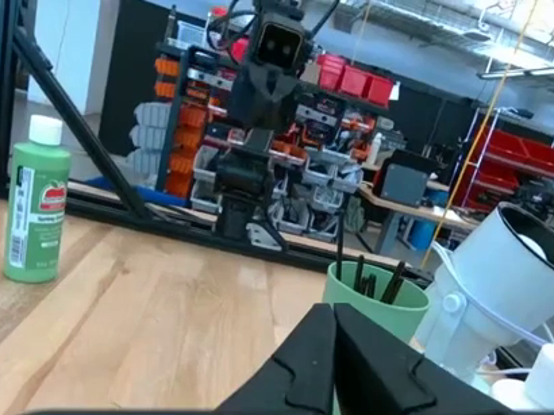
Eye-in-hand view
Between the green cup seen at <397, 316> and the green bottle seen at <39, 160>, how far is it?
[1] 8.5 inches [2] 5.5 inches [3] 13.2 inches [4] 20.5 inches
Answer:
3
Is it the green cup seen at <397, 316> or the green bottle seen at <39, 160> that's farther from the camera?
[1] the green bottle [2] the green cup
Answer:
1
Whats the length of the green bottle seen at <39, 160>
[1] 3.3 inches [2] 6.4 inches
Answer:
2
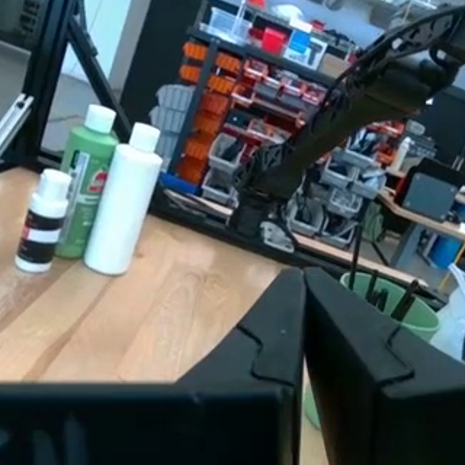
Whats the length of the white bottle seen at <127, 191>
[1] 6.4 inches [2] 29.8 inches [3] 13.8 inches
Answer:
1
